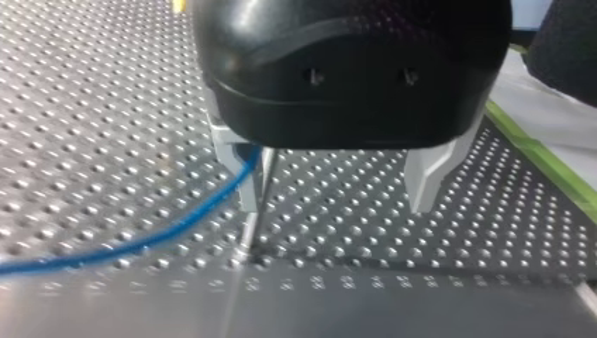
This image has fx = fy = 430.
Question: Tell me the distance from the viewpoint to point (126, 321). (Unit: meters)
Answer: about 0.206 meters

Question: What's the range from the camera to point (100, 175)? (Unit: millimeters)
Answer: about 278 millimeters

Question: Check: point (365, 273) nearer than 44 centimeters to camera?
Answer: yep

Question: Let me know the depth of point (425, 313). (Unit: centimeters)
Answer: about 25.8 centimeters

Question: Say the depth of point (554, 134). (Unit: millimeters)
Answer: about 556 millimeters

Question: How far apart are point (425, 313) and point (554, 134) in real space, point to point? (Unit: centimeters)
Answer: about 41.3 centimeters

